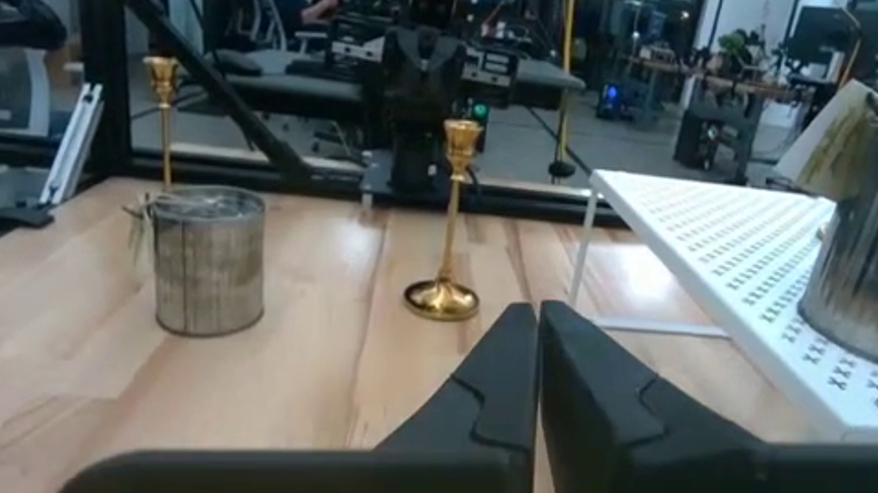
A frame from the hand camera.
What would the squat silver can holder at (x=206, y=217) measure tip to tip? Roughly 10.9 cm
Estimate the distance between the camera and the gold holder at (x=439, y=300). Roughly 51.0 cm
